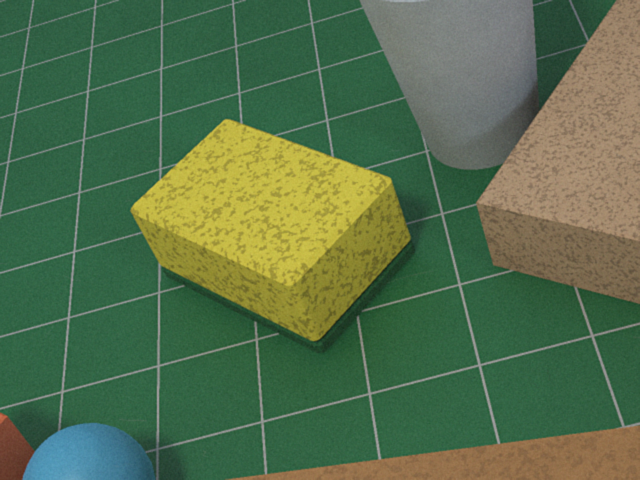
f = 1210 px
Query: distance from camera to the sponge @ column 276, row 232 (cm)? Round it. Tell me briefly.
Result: Maybe 42 centimetres.
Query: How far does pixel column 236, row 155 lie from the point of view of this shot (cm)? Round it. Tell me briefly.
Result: Roughly 46 centimetres from the viewpoint.
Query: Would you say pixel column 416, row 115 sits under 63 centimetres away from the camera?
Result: yes
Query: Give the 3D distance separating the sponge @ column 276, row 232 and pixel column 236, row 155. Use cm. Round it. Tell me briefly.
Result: The distance is about 5 centimetres.
